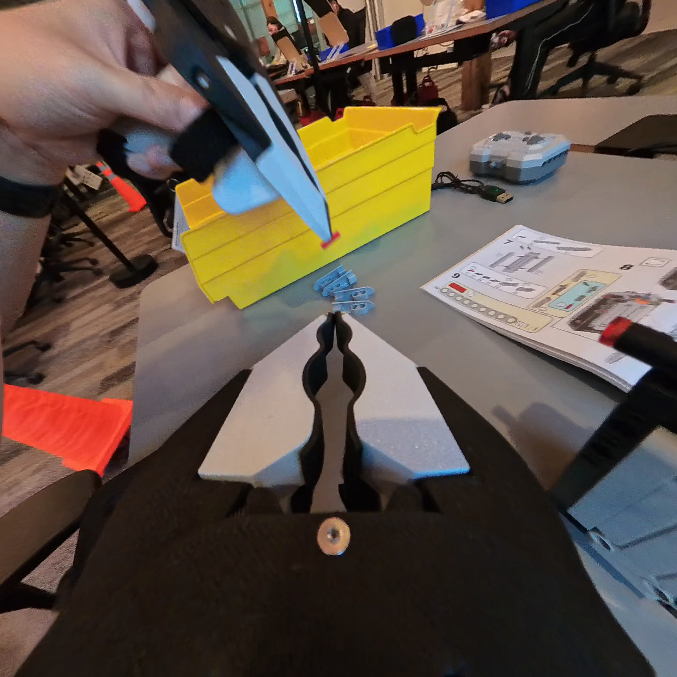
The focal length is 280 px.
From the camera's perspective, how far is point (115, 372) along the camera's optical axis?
154.8 cm

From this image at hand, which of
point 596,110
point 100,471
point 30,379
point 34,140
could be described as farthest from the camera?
point 30,379

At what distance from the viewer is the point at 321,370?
107 millimetres

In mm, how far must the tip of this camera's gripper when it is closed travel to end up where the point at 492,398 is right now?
114

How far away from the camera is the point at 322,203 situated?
183 mm

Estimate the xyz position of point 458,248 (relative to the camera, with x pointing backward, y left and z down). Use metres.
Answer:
(-0.291, -0.123, -0.092)

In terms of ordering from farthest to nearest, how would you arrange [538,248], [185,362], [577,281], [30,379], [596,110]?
[30,379] > [596,110] > [185,362] > [538,248] > [577,281]

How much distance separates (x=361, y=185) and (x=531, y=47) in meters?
2.315

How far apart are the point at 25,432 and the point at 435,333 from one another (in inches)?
53.81

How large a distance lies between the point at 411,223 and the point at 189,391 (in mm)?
308

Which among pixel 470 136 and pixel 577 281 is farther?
pixel 470 136

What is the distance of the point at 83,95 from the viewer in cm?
14.0

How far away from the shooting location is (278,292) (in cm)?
33.2

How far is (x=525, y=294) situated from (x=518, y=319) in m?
0.032

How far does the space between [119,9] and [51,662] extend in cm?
25.5

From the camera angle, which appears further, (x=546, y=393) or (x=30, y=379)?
(x=30, y=379)

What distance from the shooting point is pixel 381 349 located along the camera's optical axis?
0.344ft

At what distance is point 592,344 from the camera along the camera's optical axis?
0.165 m

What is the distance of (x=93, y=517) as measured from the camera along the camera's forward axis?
0.181 m

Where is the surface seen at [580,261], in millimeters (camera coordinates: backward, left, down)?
(-226, -193, -61)

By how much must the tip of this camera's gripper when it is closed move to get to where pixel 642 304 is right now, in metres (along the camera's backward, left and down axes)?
(-0.019, -0.187, -0.007)

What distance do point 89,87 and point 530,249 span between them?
321 millimetres

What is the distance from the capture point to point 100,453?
3.487 ft

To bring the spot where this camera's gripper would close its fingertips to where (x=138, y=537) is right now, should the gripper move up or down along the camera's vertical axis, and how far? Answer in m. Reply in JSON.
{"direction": "down", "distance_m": 0.051}

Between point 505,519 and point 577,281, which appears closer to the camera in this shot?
point 505,519

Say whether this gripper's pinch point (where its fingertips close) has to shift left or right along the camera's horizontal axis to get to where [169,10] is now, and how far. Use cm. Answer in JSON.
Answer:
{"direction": "left", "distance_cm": 6.8}

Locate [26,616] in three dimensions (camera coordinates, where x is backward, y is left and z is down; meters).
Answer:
(-0.254, 0.279, 0.249)
